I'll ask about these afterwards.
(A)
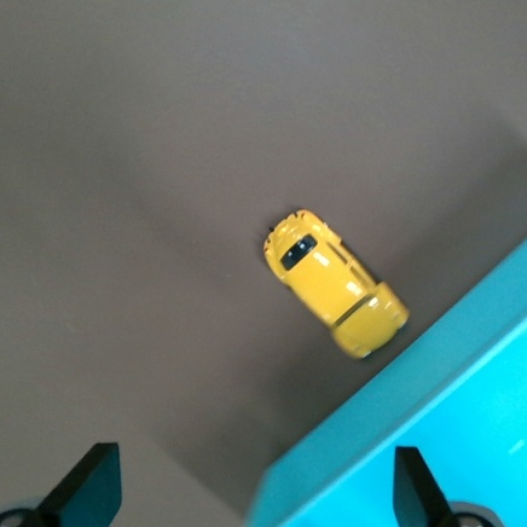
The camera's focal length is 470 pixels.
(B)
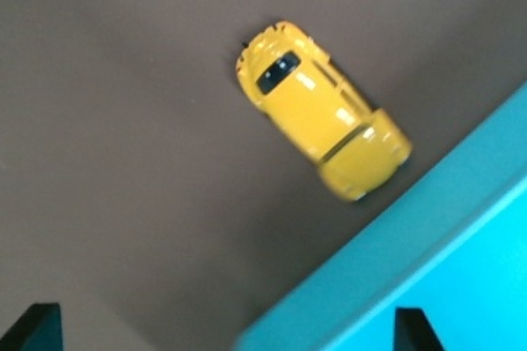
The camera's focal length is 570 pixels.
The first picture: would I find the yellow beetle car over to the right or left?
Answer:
right
